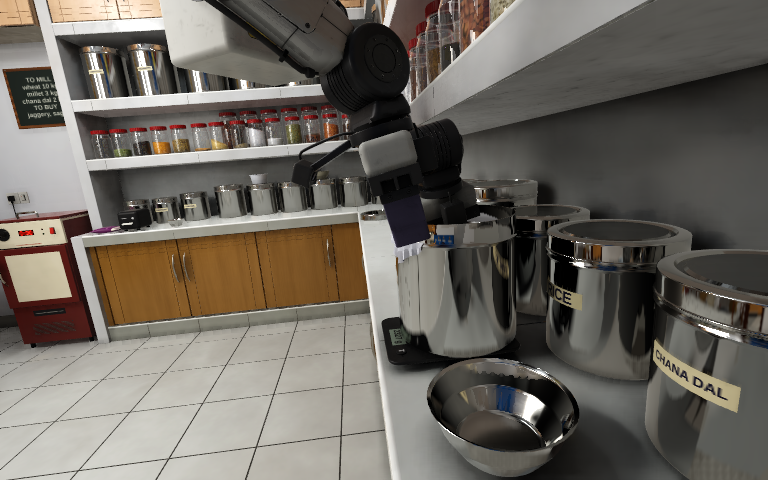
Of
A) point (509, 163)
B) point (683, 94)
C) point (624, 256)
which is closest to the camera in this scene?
point (624, 256)

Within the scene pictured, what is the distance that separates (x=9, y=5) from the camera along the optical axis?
2201 mm

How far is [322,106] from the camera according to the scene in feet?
8.688

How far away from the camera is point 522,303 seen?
0.740m

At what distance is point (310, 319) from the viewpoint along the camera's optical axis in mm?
2590

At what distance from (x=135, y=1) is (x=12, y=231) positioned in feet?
5.378

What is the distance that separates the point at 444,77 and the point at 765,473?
628mm

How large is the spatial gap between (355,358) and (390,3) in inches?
65.82

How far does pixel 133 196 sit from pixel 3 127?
3.128 ft

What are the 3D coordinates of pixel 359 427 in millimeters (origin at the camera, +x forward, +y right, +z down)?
(1506, -101, 773)

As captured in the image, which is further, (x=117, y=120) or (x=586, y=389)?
(x=117, y=120)

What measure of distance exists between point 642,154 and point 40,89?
140.55 inches

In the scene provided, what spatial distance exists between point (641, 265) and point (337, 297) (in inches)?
88.53

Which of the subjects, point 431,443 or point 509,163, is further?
point 509,163

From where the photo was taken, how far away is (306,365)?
6.574 feet

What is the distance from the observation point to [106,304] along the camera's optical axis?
2.452m

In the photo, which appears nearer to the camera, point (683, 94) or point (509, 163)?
point (683, 94)

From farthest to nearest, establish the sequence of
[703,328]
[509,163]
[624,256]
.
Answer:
[509,163]
[624,256]
[703,328]

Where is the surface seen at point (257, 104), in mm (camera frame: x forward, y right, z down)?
(2616, -906, -971)

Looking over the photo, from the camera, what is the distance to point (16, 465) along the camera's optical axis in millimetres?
1450

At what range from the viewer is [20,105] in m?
2.575

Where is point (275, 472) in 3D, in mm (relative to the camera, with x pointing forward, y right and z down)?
(1317, -391, 839)

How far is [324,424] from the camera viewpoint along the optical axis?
154.0 cm
